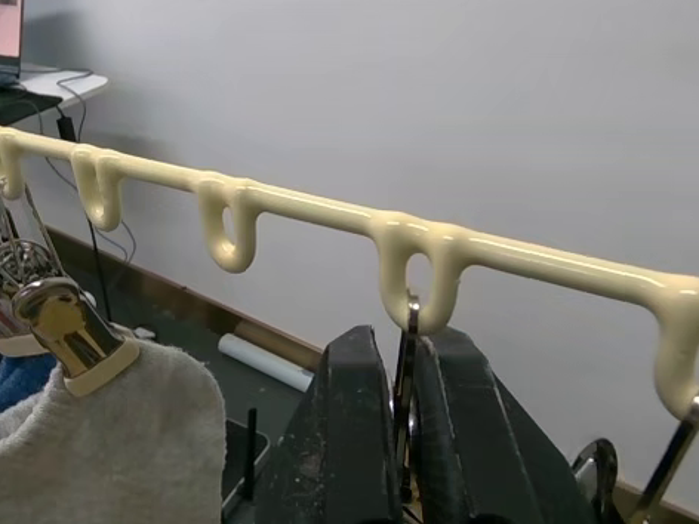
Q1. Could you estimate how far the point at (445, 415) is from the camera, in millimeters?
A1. 71

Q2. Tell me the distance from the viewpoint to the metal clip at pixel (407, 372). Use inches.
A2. 3.5

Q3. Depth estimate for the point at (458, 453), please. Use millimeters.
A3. 65

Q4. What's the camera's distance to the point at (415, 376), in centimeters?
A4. 8.5

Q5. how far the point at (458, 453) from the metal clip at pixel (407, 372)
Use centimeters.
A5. 2.4

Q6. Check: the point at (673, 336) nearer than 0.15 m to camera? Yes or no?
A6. Yes

